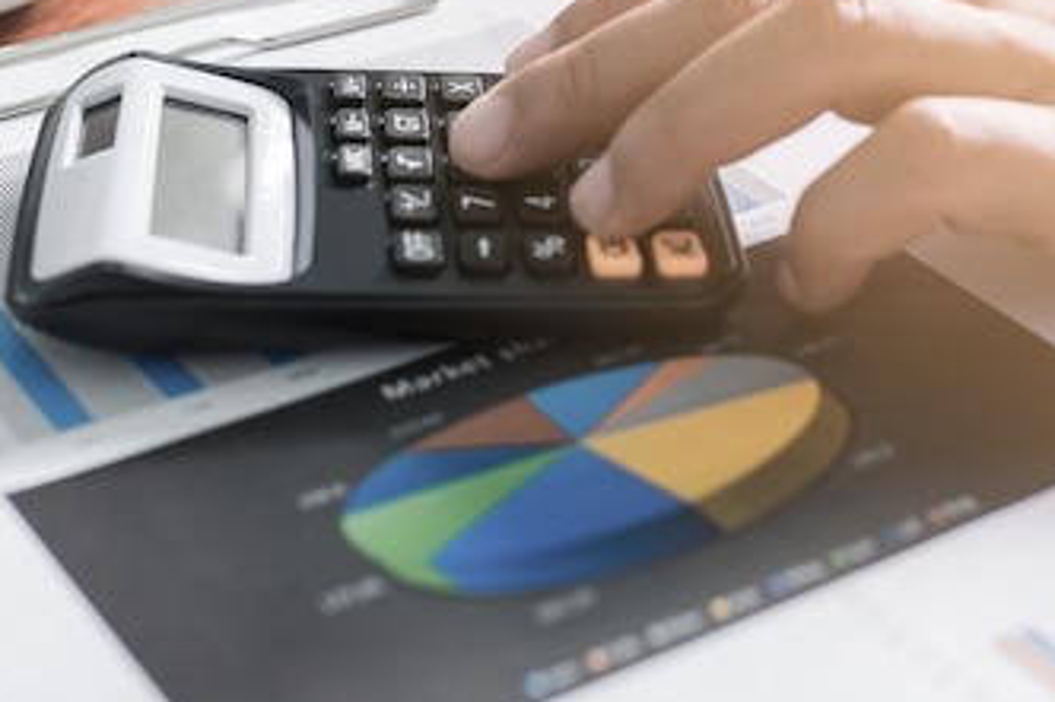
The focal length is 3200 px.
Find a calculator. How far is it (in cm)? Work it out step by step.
Pixel: (325, 220)
Edge pixels: (27, 189), (745, 265)
Size in the image = √((745 - 27)² + (265 - 189)²) = 722 px
Real size ≈ 13.6 cm
Distance from the camera = focal length × real size / size in the image = 3200 × 13.6 / 722 = 60.3 cm
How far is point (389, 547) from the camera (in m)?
0.542
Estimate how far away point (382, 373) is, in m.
0.587
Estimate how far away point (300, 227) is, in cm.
60.3
